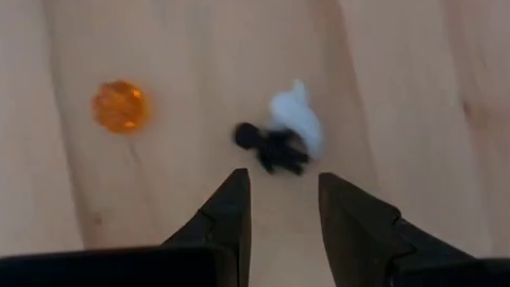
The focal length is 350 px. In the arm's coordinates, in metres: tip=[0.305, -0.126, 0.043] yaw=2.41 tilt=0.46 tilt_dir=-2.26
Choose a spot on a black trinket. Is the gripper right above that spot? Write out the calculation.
Black trinket: pixel (270, 145)
Going straight down, the gripper lands at: (297, 184)
Error right in the image: about -0.012 m
Error up in the image: about 0.018 m
Image right, in the arm's axes = (cos(yaw), sin(yaw)) = (cos(2.41), sin(2.41)) = (-0.744, 0.668)
Image up, in the arm's axes = (-sin(yaw), cos(yaw)) = (-0.668, -0.744)
Move = error right * image right + error up * image up = -0.012 * (-0.744, 0.668) + 0.018 * (-0.668, -0.744) = (-0.003, -0.021) m
Goal = tip + move = (0.305, -0.126) + (-0.003, -0.021) = (0.302, -0.147) m
Distance to move = sqrt((-0.003)^2 + (-0.021)^2) = 0.021 m
Lined up (within 0.02 m)? 0.021 >= 0.02, so no
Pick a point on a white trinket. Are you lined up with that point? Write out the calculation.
White trinket: pixel (298, 119)
Going straight down, the gripper lands at: (297, 184)
Error right in the image: about 0.001 m
Error up in the image: about 0.029 m
Image right, in the arm's axes = (cos(yaw), sin(yaw)) = (cos(2.41), sin(2.41)) = (-0.744, 0.668)
Image up, in the arm's axes = (-sin(yaw), cos(yaw)) = (-0.668, -0.744)
Move = error right * image right + error up * image up = 0.001 * (-0.744, 0.668) + 0.029 * (-0.668, -0.744) = (-0.020, -0.021) m
Goal = tip + move = (0.305, -0.126) + (-0.020, -0.021) = (0.285, -0.147) m
Distance to move = sqrt((-0.020)^2 + (-0.021)^2) = 0.029 m
Lined up (within 0.02 m)? 0.029 >= 0.02, so no
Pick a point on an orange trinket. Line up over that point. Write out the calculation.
Orange trinket: pixel (120, 105)
Going straight down, the gripper lands at: (297, 184)
Error right in the image: about -0.079 m
Error up in the image: about 0.035 m
Image right, in the arm's axes = (cos(yaw), sin(yaw)) = (cos(2.41), sin(2.41)) = (-0.744, 0.668)
Image up, in the arm's axes = (-sin(yaw), cos(yaw)) = (-0.668, -0.744)
Move = error right * image right + error up * image up = -0.079 * (-0.744, 0.668) + 0.035 * (-0.668, -0.744) = (0.035, -0.079) m
Goal = tip + move = (0.305, -0.126) + (0.035, -0.079) = (0.340, -0.205) m
Distance to move = sqrt(0.035^2 + (-0.079)^2) = 0.086 m
Lined up before moving (within 0.02 m)? 0.086 >= 0.02, so no
